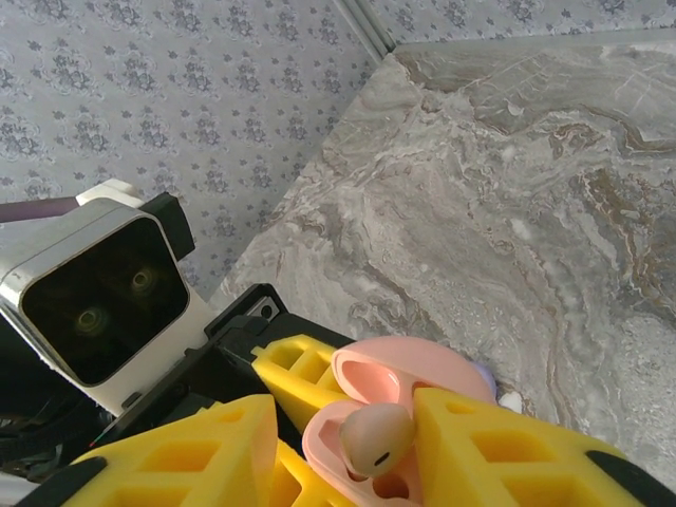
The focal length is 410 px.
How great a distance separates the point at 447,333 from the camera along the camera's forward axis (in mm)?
430

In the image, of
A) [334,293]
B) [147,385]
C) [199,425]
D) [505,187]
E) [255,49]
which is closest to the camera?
[199,425]

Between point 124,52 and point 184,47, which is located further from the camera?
point 184,47

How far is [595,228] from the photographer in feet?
1.273

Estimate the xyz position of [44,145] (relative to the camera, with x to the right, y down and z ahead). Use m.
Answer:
(-0.412, -0.150, 0.570)

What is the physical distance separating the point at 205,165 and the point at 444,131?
1.313 ft

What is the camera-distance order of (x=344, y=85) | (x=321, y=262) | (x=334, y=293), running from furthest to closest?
(x=344, y=85), (x=321, y=262), (x=334, y=293)

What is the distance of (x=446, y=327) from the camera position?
433 millimetres

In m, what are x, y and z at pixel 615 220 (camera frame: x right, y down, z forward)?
(0.256, -0.030, 0.380)

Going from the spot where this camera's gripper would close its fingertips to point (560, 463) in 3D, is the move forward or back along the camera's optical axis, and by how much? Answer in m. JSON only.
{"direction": "back", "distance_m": 0.034}

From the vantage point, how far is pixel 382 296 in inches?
19.88

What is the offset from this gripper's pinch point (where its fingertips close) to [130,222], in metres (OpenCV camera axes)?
(-0.056, -0.044, 0.015)

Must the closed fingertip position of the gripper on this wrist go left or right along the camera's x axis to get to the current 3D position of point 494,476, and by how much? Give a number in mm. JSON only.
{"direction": "right", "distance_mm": 21}

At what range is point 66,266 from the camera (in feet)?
0.321

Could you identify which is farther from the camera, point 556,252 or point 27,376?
point 556,252

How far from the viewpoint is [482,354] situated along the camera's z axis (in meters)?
0.397

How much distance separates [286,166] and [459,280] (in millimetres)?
462

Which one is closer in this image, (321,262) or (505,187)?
(505,187)

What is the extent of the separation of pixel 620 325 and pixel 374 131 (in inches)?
18.30

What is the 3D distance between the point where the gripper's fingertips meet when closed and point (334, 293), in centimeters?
46.4

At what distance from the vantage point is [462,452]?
0.064 m

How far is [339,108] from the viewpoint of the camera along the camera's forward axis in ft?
2.677

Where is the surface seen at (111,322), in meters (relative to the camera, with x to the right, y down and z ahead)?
(-0.064, 0.019, 0.114)

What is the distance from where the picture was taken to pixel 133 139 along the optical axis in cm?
63.1

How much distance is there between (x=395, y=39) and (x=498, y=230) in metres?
0.494

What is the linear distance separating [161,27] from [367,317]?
1.689ft
